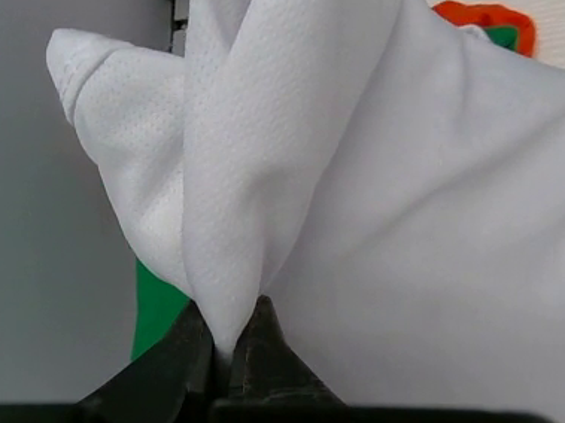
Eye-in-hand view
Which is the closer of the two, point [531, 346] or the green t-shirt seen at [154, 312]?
point [531, 346]
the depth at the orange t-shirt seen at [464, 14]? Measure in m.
0.322 metres
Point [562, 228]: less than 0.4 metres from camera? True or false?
true
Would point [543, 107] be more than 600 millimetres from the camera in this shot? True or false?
false
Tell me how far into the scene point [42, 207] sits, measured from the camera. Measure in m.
0.353 metres
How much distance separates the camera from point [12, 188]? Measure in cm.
33.3 centimetres
